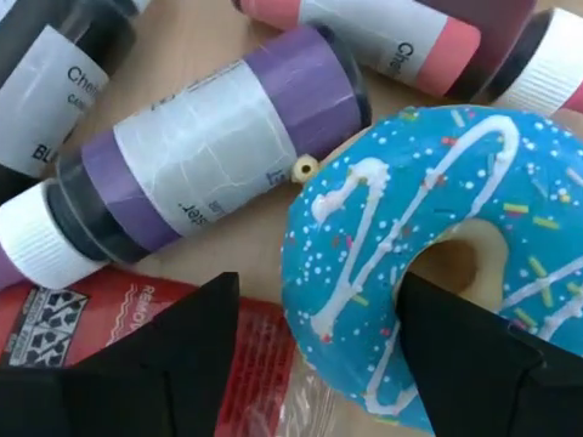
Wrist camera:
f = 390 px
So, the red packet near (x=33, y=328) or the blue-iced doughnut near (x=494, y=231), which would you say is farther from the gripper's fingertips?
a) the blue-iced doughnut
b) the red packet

b) the red packet

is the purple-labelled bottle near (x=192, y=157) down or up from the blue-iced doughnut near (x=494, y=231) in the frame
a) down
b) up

b) up

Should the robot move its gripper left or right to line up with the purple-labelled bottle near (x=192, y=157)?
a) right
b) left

b) left

